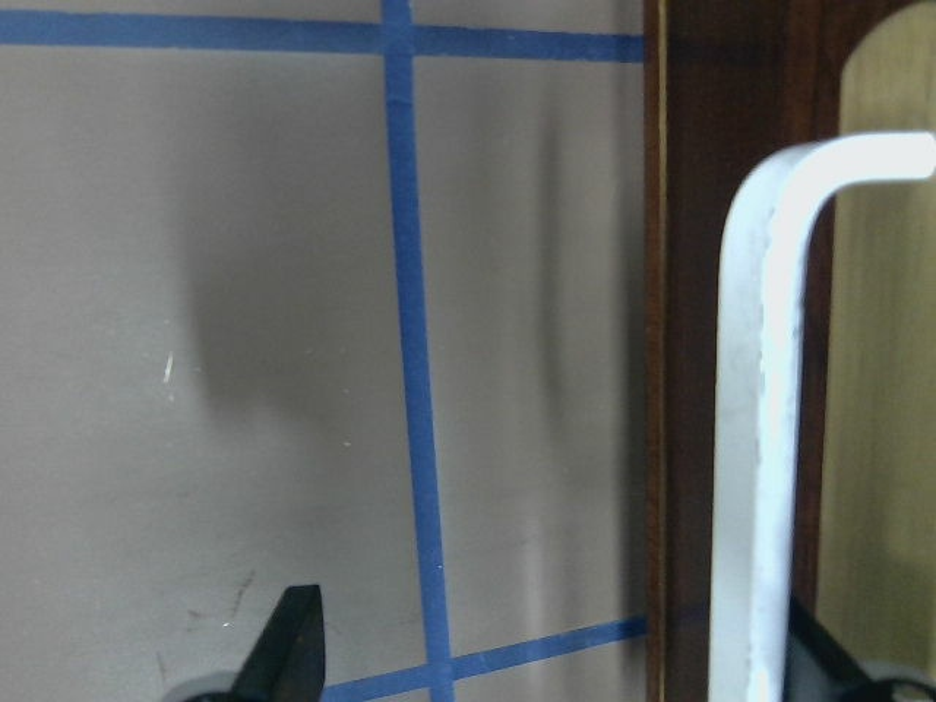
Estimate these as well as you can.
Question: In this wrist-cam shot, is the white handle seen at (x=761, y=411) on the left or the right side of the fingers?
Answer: right

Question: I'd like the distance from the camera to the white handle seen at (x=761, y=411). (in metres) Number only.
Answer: 0.138

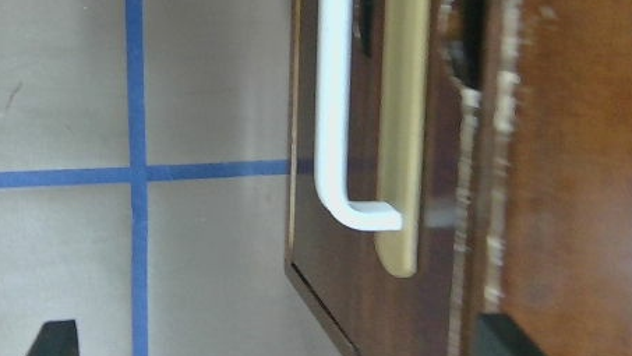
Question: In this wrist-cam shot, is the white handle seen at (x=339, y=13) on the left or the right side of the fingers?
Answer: right

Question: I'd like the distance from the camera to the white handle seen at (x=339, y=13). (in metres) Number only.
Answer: 0.237

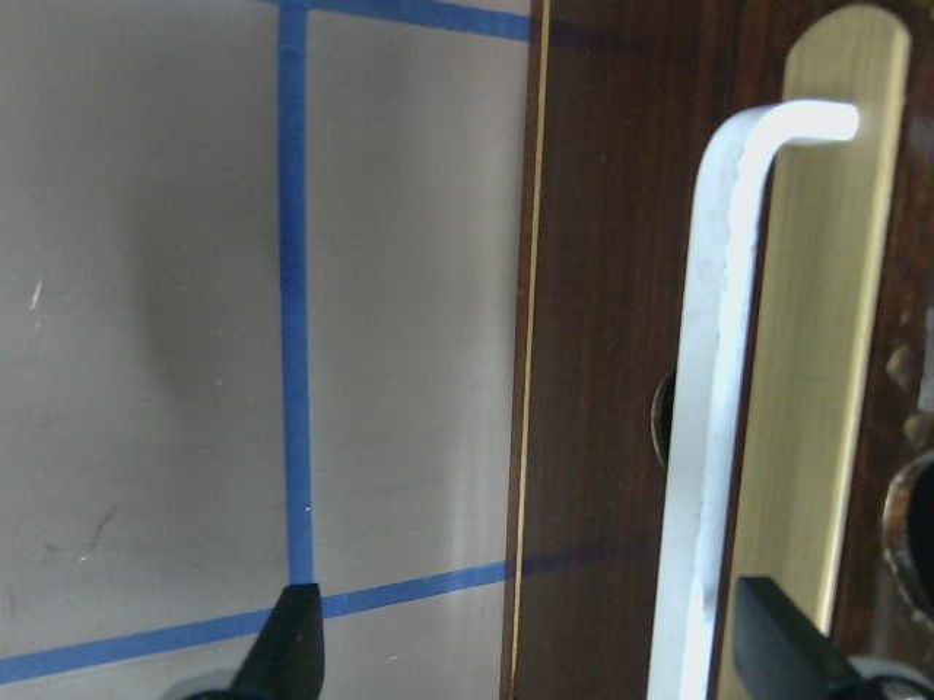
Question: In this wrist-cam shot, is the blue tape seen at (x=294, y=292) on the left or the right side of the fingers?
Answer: left

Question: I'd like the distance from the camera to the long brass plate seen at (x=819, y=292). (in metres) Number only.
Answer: 0.149

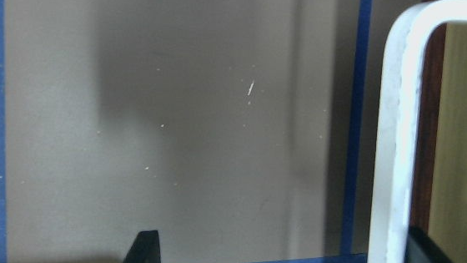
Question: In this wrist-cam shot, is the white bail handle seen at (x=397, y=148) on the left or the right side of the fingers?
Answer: right

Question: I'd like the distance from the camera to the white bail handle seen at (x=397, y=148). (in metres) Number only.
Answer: 0.143

